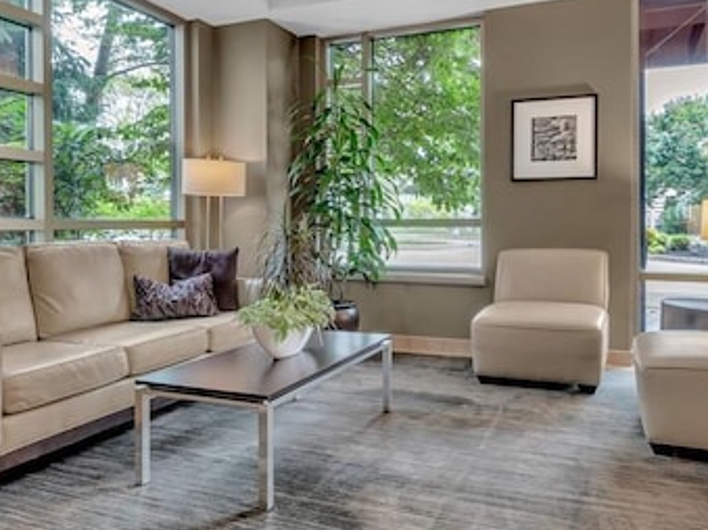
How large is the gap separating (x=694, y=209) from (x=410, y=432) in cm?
282

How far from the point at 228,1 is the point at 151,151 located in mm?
1339

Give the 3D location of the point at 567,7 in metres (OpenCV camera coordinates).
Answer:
(1.63, -1.98, 4.45)

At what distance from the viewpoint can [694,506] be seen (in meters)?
2.33

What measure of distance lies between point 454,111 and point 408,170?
634mm

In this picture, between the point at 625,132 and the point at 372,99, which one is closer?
the point at 625,132

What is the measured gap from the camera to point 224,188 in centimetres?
473

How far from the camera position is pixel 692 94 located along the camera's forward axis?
428cm

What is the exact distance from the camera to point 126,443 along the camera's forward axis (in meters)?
3.03

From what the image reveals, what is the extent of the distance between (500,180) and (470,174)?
30 centimetres

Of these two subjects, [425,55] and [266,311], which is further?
[425,55]

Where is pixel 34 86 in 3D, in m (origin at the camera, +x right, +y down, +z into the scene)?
(-2.02, -1.14, 3.76)

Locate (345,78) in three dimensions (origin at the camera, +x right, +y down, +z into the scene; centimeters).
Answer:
(-7, -170, 535)

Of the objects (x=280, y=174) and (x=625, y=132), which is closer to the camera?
(x=625, y=132)

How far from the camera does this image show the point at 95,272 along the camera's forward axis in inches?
143

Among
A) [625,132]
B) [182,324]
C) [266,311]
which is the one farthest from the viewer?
[625,132]

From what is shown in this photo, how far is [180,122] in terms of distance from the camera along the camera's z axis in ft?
16.7

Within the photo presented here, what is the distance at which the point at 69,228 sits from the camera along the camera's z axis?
4098mm

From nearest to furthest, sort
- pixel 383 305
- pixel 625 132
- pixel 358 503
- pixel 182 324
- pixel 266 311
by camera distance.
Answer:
pixel 358 503 < pixel 266 311 < pixel 182 324 < pixel 625 132 < pixel 383 305

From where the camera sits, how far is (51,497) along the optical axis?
2444 millimetres

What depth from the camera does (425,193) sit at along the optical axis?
5184mm

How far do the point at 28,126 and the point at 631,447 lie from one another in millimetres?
3938

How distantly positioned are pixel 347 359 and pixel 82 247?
1848 mm
